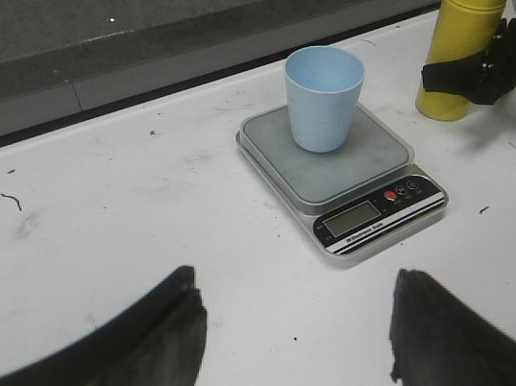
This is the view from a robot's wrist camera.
Question: If the end effector wanted to touch the cup at [324, 75], how should it shift along each of its own axes? (Unit: millimetres) Leave out the unit. Count left and up and forward as positive.
Answer: -25, 19, 378

Question: For alignment with the scale at [359, 197], what lateral step should the arm take? (Unit: millimetres) Leave out the unit. Positive means left.
Answer: -59

Question: How far past the fingertips, in the pointing direction, is the scale at [359, 197]? (Unit: millimetres) Leave out the unit.
Answer: 330

